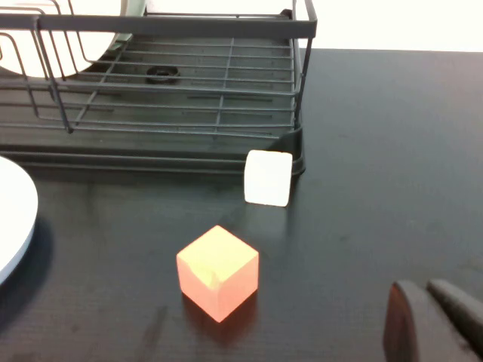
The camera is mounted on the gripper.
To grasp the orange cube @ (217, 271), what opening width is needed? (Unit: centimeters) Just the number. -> 5
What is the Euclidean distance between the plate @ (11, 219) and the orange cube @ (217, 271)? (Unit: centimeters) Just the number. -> 17
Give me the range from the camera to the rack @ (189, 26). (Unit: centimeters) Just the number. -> 34
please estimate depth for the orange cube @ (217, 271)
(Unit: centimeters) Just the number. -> 28
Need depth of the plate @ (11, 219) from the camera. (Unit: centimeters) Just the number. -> 34
